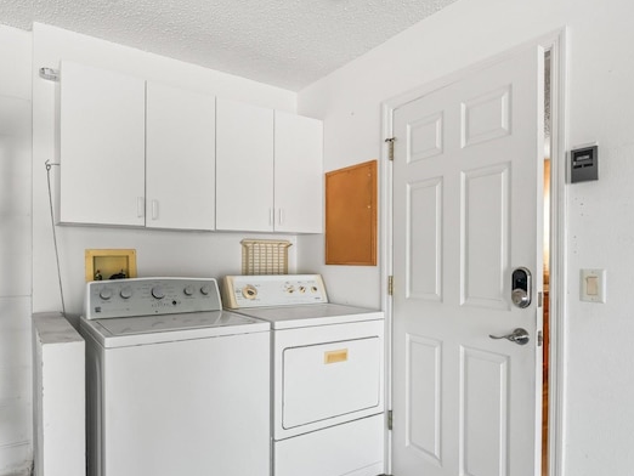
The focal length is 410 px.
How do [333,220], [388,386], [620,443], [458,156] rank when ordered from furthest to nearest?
1. [333,220]
2. [388,386]
3. [458,156]
4. [620,443]

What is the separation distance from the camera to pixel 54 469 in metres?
1.35

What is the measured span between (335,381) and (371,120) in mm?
1526

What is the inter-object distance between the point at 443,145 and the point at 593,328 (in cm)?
102

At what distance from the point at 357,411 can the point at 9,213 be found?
218cm

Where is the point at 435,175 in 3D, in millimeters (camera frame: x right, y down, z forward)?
(593, -313, 2098)

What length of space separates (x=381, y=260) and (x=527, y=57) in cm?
120

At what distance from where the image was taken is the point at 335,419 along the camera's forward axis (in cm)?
212

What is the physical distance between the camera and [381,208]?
7.91 ft

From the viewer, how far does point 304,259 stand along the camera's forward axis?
3.06 metres

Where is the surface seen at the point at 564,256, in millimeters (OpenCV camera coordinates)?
(932, 73, 1595)

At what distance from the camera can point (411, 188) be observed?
7.40ft

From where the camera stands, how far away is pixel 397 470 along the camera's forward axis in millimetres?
2272

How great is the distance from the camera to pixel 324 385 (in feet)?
6.83

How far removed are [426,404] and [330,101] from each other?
199cm

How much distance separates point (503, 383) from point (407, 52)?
1.74 meters

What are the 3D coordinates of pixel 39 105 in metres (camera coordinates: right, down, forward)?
(-1.54, -0.74, 2.21)

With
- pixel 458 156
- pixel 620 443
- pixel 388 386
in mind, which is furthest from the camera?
pixel 388 386

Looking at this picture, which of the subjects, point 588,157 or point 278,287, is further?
point 278,287

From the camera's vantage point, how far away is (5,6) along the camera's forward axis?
1997 millimetres

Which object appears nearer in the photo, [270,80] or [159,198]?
[159,198]

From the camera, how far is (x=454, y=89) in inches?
78.8

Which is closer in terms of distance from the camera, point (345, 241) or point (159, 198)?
point (159, 198)
